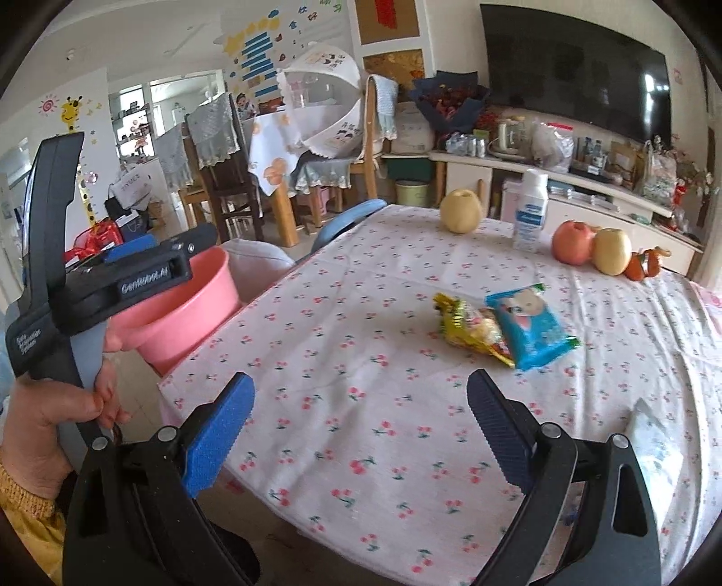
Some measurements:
From where the camera stands, is point (405, 71) or point (313, 505) closer?
Answer:
Point (313, 505)
From where the camera stands, is point (459, 226) or point (211, 458) closer?
Answer:
Point (211, 458)
From where the camera stands, is point (460, 320) or point (271, 194) closer?
Answer:
Point (460, 320)
